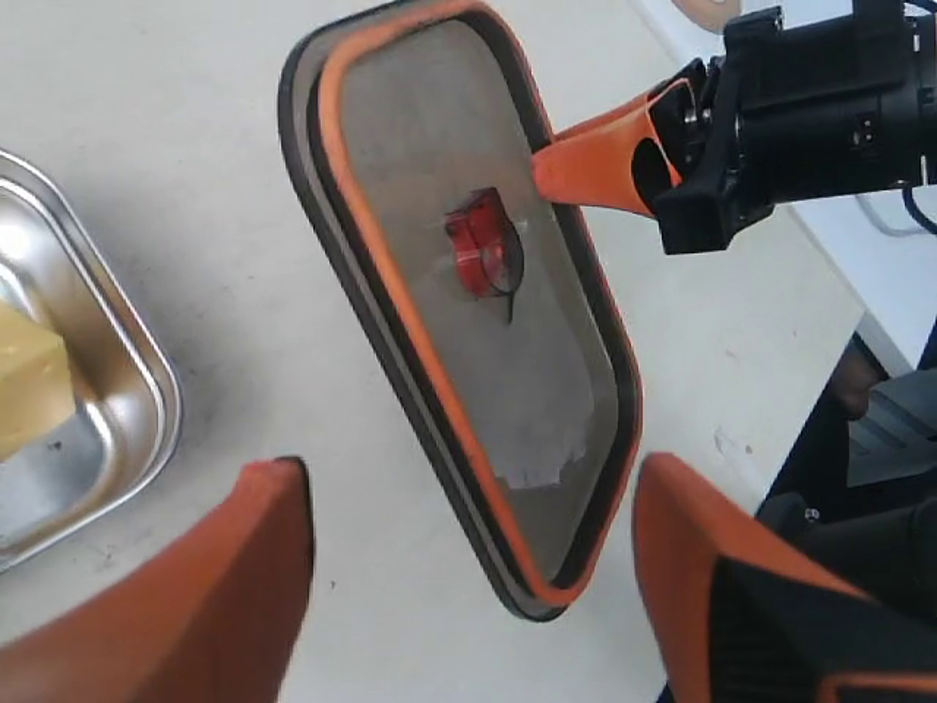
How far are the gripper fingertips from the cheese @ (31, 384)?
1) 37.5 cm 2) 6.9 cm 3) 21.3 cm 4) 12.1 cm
3) 21.3 cm
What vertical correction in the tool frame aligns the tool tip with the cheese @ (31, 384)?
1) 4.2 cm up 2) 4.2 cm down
2) 4.2 cm down
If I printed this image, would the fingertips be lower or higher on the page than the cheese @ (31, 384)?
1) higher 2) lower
2) lower
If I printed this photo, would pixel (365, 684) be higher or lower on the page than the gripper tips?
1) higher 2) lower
2) lower
